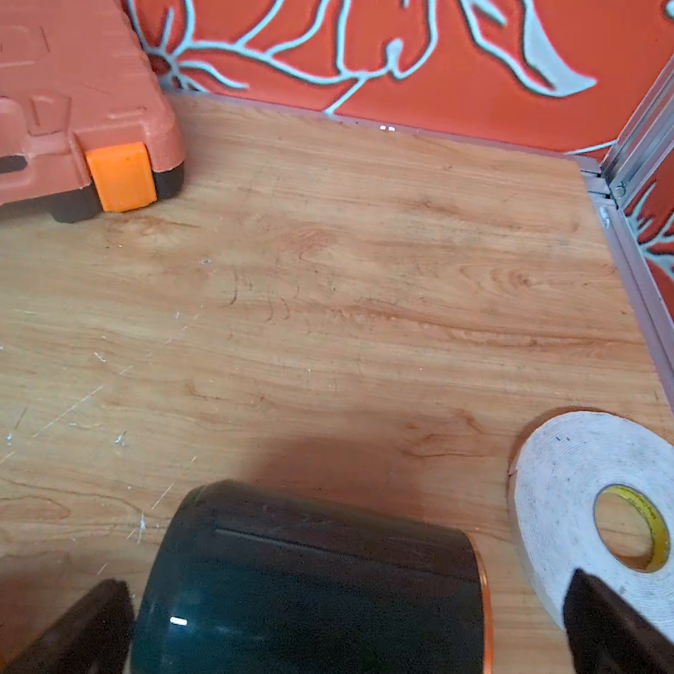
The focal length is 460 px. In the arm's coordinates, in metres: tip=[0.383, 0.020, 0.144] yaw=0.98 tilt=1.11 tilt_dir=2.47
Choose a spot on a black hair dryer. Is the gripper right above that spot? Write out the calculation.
Black hair dryer: pixel (311, 613)
Where the gripper would land: (322, 634)
Offset right in the picture ≈ -0.004 m
Offset up in the picture ≈ 0.006 m
Picture right, in the arm's axes = (cos(yaw), sin(yaw)) = (cos(0.98), sin(0.98)) = (0.557, 0.830)
Picture up, in the arm's axes = (-sin(yaw), cos(yaw)) = (-0.830, 0.557)
Move = offset right × picture right + offset up × picture up = -0.004 × (0.557, 0.830) + 0.006 × (-0.830, 0.557) = (-0.007, 0.000) m
Goal = tip + move = (0.383, 0.020) + (-0.007, 0.000) = (0.376, 0.020) m
Length of the move = √((-0.007)² + 0.000²) = 0.007 m
Lined up (within 0.02 m)? 0.007 < 0.02, so yes
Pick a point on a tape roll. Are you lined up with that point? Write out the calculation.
Tape roll: pixel (621, 530)
Where the gripper would land: (322, 634)
Offset right in the picture ≈ 0.170 m
Offset up in the picture ≈ 0.056 m
Picture right, in the arm's axes = (cos(yaw), sin(yaw)) = (cos(0.98), sin(0.98)) = (0.557, 0.830)
Picture up, in the arm's axes = (-sin(yaw), cos(yaw)) = (-0.830, 0.557)
Move = offset right × picture right + offset up × picture up = 0.170 × (0.557, 0.830) + 0.056 × (-0.830, 0.557) = (0.048, 0.172) m
Goal = tip + move = (0.383, 0.020) + (0.048, 0.172) = (0.431, 0.192) m
Length of the move = √(0.048² + 0.172²) = 0.179 m
Lined up (within 0.02 m)? 0.179 ≥ 0.02, so no
